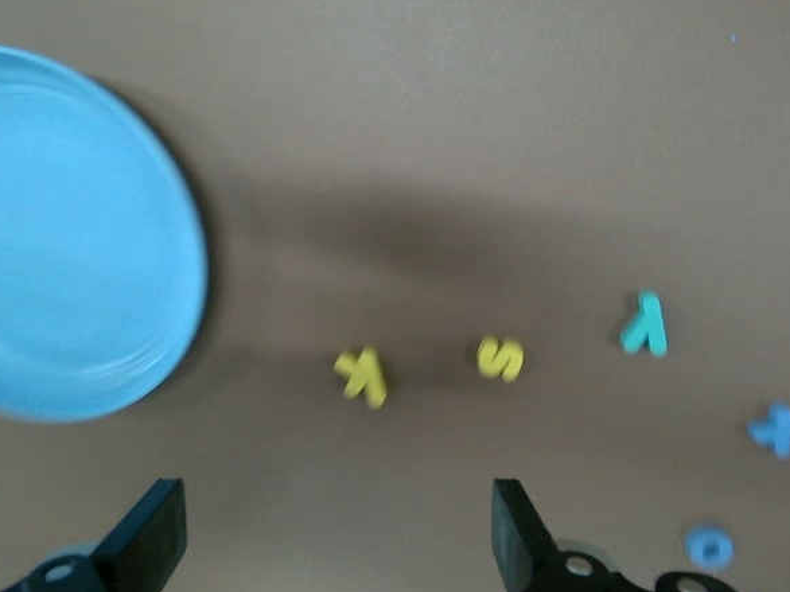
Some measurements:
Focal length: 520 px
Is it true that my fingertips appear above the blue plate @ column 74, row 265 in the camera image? no
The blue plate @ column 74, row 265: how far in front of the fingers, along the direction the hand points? 0.127 m
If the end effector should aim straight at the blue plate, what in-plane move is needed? 0.154 m to the left, 0.066 m up
